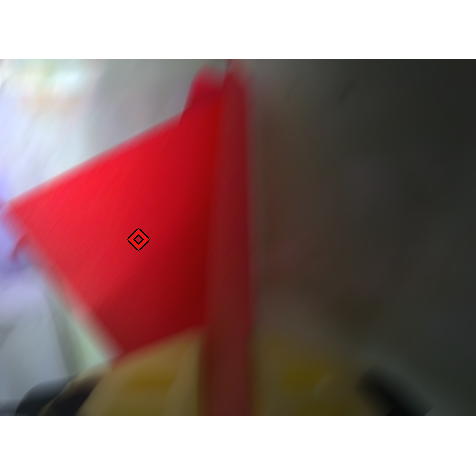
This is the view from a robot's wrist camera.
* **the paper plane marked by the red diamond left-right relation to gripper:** left
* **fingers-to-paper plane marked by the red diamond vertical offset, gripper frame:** up: 0.026 m
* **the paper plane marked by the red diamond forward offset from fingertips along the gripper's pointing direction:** 0.019 m
